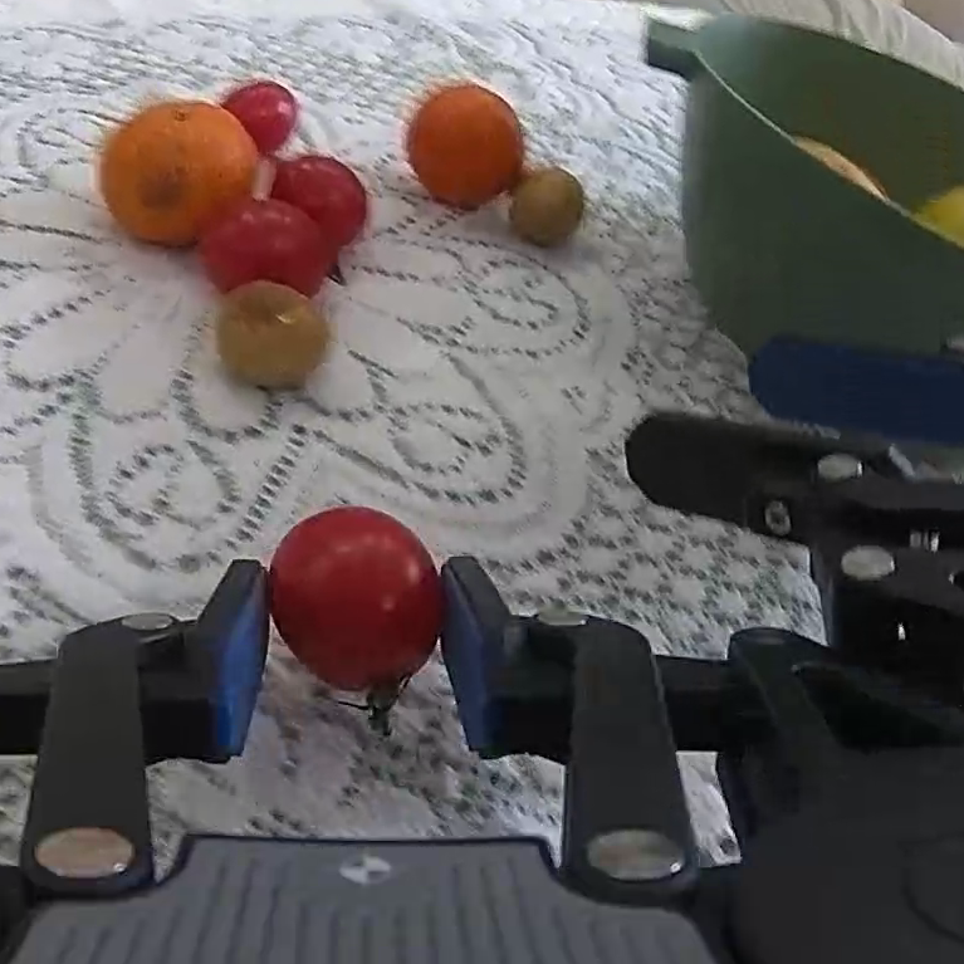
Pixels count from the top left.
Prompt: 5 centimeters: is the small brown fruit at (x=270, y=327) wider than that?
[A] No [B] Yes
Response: A

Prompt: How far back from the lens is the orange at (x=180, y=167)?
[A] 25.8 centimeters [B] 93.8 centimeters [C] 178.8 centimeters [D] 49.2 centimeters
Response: A

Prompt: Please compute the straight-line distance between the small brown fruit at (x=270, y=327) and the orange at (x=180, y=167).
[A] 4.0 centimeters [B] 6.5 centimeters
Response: B

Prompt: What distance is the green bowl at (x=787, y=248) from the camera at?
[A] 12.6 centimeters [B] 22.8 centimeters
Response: B

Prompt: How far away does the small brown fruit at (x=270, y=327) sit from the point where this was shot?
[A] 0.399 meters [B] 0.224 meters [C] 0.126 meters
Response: B

